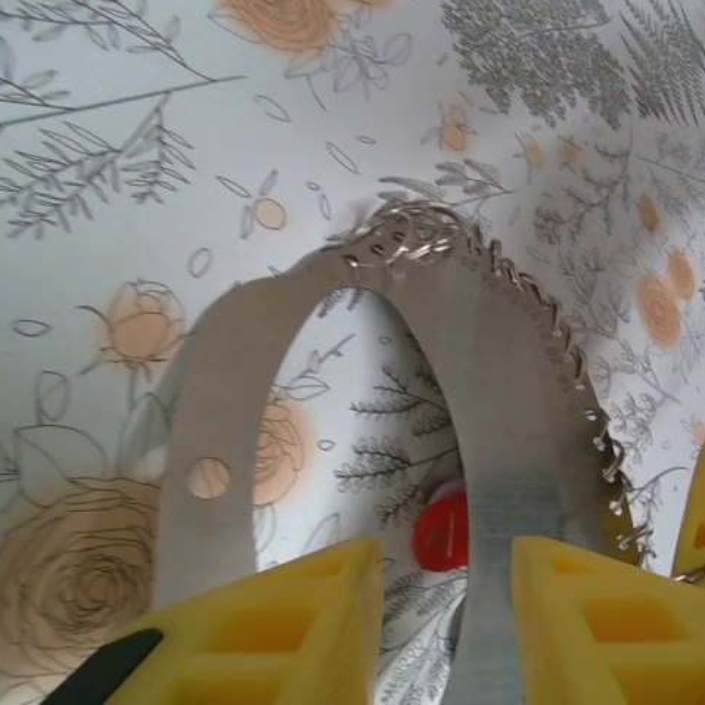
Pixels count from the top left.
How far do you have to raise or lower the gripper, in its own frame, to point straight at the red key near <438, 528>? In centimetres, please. You'd move 4.7 centimetres down.
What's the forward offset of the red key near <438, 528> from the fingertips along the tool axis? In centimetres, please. Around 5.8 centimetres forward.
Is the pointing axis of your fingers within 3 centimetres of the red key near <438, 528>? No
